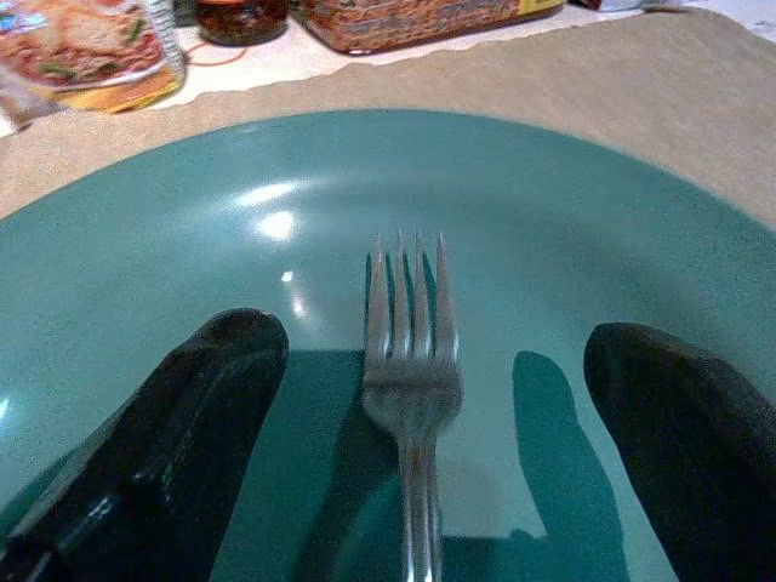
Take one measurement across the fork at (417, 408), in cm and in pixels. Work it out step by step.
Real size ≈ 2.3 cm
Endpoints: (363, 408), (460, 408)
Size in the image = 460 − 363 = 97 px
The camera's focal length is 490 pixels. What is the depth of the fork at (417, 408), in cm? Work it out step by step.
Distance from the camera = focal length × real size / size in the image = 490 × 2.3 / 97 = 11.6 cm
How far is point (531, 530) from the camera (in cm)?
9.9
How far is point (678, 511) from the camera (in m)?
0.074
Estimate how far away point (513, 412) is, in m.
0.116
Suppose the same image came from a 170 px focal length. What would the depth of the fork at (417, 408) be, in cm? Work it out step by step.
Distance from the camera = focal length × real size / size in the image = 170 × 2.3 / 97 = 4.0 cm
